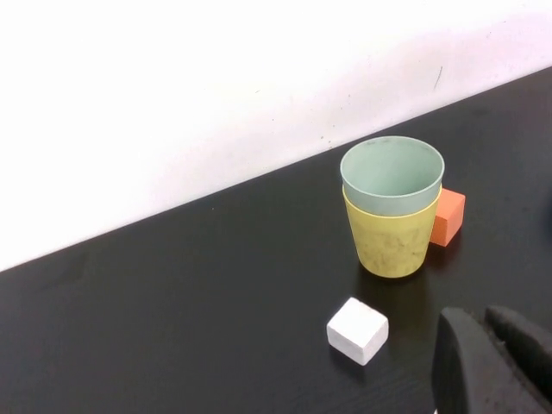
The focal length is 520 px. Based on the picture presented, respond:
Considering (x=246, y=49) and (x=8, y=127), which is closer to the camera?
(x=8, y=127)

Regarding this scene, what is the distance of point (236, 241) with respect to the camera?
0.54 metres

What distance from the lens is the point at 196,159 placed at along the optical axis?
22.83 inches

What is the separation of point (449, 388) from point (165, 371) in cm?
36.6

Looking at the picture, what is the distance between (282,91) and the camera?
0.58 metres

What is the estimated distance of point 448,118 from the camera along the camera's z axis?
0.67 metres

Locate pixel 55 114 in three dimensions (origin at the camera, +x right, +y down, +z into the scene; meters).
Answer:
(-0.205, -0.091, 0.489)

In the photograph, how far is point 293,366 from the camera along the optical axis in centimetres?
41.8

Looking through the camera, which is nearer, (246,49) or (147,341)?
(147,341)

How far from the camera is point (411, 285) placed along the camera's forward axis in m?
0.46

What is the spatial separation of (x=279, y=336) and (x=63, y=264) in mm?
258

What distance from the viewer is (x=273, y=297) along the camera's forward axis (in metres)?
0.48

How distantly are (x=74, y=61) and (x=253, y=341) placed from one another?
11.50 inches

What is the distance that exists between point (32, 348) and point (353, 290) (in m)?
0.29

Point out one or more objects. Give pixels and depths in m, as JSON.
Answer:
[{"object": "white cube", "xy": [357, 329], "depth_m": 0.404}]

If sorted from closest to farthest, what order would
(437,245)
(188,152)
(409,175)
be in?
(409,175) < (437,245) < (188,152)

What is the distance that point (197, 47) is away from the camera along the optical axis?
510mm

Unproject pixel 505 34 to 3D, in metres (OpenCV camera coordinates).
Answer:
(0.287, -0.225, 0.666)
